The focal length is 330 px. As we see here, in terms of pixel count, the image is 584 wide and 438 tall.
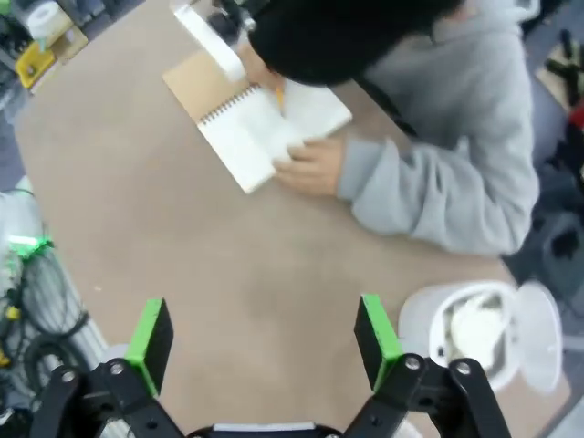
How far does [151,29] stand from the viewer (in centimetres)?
56.0

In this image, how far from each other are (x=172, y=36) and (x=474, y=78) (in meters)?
0.54

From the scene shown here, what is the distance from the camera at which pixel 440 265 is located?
0.47m

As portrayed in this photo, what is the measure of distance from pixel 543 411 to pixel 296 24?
71.6 centimetres

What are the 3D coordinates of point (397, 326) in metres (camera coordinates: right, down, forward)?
(0.154, 0.148, 0.456)

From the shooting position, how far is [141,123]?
525 mm

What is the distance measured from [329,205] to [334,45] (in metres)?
0.25

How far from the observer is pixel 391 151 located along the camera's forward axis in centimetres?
42.5

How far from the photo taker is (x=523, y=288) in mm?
302

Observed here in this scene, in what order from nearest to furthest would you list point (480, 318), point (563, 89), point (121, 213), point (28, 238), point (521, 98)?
point (480, 318)
point (521, 98)
point (121, 213)
point (28, 238)
point (563, 89)

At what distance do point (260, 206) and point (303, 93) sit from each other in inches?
7.87

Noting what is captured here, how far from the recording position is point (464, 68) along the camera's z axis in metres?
0.38

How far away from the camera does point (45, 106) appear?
549 mm

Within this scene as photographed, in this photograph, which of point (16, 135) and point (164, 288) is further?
point (16, 135)

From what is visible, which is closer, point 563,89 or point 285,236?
point 285,236

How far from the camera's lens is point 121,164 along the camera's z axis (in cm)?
51.5

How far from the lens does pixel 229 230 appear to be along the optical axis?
49.0 centimetres

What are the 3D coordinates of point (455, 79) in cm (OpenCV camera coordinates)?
(23.7, -21.1, 41.0)

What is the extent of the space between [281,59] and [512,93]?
310 mm

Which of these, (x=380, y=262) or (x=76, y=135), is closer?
(x=380, y=262)

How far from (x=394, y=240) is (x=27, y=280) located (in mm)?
825

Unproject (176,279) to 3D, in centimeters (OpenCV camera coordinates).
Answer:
(-17.7, 8.3, 48.2)

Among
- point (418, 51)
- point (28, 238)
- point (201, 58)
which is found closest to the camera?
point (418, 51)
